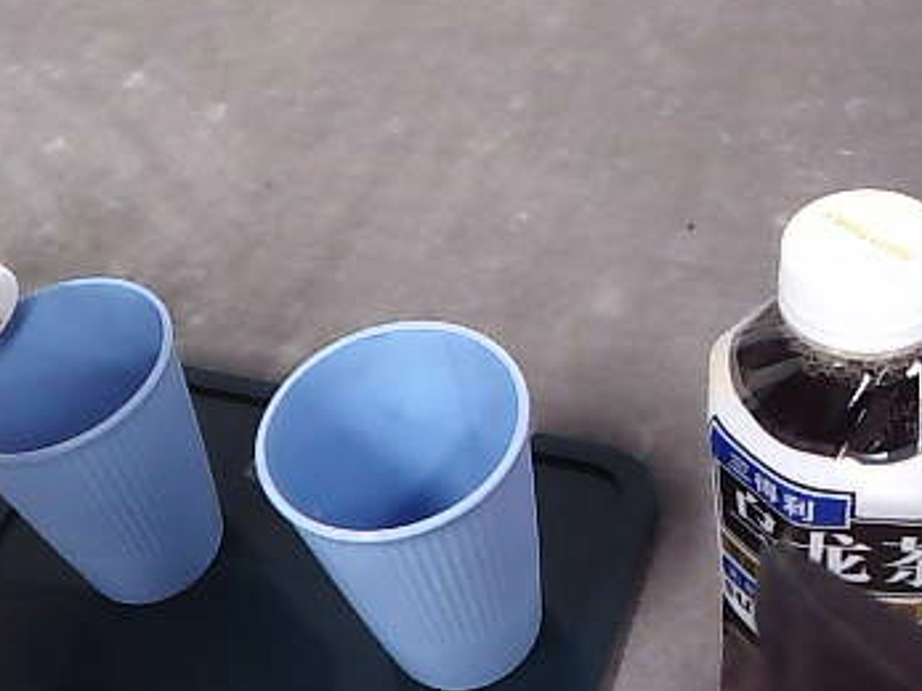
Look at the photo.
tool tip to the bottle at column 862, row 402, distance please
Around 5.8 inches
In the end effector's frame, what's the up/down move from the current aim to the tray at column 253, row 687?
Down 8.0 inches
how far left or right do the fingers have to go to be in line with the tray at column 253, row 687
Left 1.7 inches
How far should the end effector advance along its axis to be level with the tray at column 253, row 687?
Around 9.2 inches
